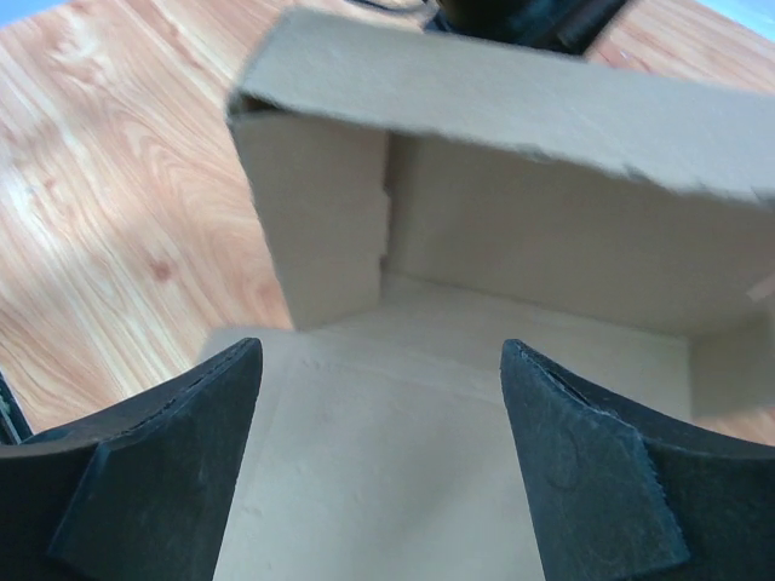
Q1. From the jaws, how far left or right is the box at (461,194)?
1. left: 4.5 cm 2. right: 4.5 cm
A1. 2

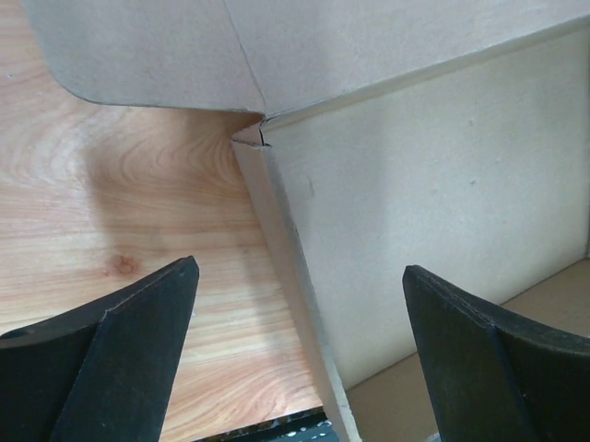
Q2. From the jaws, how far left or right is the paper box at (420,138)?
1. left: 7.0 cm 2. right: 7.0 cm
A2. 2

